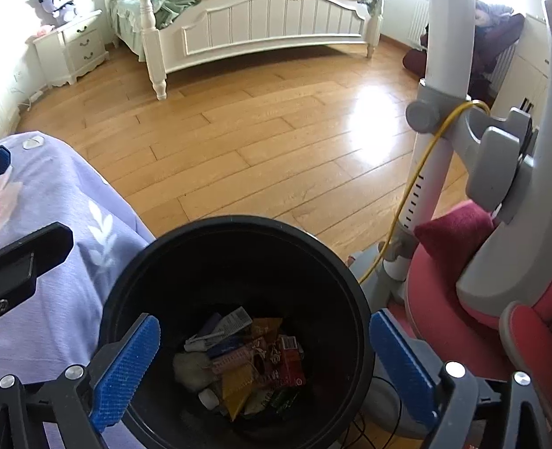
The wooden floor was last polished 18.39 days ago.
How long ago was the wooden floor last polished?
The wooden floor was last polished 18.39 days ago.
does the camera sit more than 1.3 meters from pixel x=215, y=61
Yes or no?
yes
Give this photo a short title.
Gripper Over a Bedroom Bin
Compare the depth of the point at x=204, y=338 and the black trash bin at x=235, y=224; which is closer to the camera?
black trash bin
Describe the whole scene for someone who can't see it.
A gripper with blue fingertips is held over a round black bin with some rubbish at the bottom. A pale purple cloth with a leaf pattern is on the left, and a red seat with grey and white supports is on the right. Behind them, a wooden floor leads to a white bed frame and a small white cabinet.
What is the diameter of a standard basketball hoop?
A standard basketball hoop is 18 inches, or about 46 centimetres, across on the inside.
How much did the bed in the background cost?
The photo doesn't show what the bed cost, so I can't tell.
